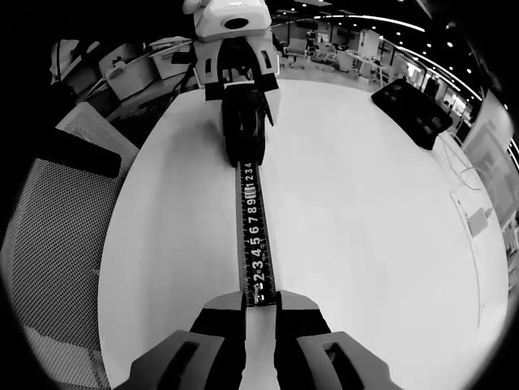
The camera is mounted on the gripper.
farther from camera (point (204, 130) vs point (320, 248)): point (204, 130)
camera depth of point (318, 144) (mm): 219
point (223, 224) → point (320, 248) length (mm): 92
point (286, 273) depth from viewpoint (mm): 132
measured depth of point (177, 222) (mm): 163
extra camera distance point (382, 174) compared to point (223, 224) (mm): 24
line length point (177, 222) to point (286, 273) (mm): 118
